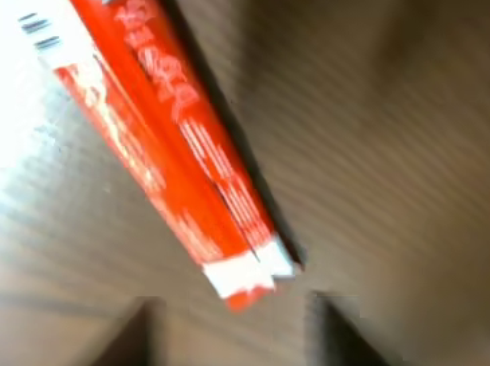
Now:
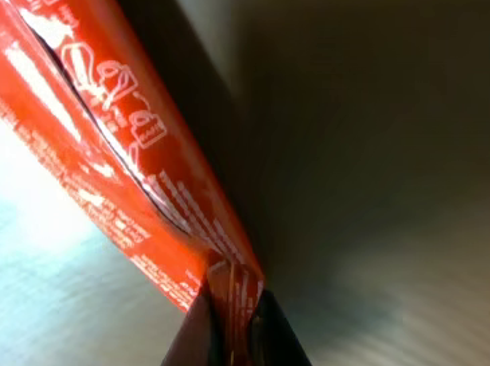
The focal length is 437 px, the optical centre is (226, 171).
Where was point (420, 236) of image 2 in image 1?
[411, 171]
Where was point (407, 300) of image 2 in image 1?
[396, 214]
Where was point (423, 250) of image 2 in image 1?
[411, 180]
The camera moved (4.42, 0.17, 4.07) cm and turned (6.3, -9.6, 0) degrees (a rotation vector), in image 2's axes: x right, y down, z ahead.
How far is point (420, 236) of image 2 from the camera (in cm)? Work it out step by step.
Same point in image 1: (411, 171)
Lens distortion: small
Without the rotation = (411, 171) rotated by (-6.3, 9.6, 0) degrees = (507, 222)
Parallax in x = 507 - 420 = 87 px
Pixels from centre = 507 - 226 = 281 px
Depth = (focal length * move right - pixels from centre * move ahead) / parallax = (437 * 4.42 - 281 * 4.07) / 87 = (1931.54 - 1143.67) / 87 = 787.87 / 87 = 9.1 cm
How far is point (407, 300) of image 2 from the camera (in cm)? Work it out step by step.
Same point in image 1: (396, 214)
Lens distortion: small
Without the rotation = (396, 214) rotated by (-6.3, 9.6, 0) degrees = (491, 269)
Parallax in x = 491 - 407 = 84 px
Pixels from centre = 491 - 226 = 265 px
Depth = (focal length * move right - pixels from centre * move ahead) / parallax = (437 * 4.42 - 265 * 4.07) / 84 = (1931.54 - 1078.55) / 84 = 852.99 / 84 = 10.2 cm
